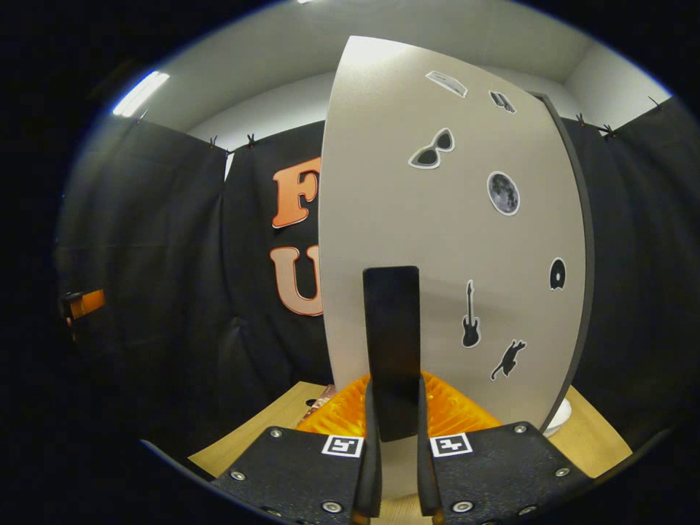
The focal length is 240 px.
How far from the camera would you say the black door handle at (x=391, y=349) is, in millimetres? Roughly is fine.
139
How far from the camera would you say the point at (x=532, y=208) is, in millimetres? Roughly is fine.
144
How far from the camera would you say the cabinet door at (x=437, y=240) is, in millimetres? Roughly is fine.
151
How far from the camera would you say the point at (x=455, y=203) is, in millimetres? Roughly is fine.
150
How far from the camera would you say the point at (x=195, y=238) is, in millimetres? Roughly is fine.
832
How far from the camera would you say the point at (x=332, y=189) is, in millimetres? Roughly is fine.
150
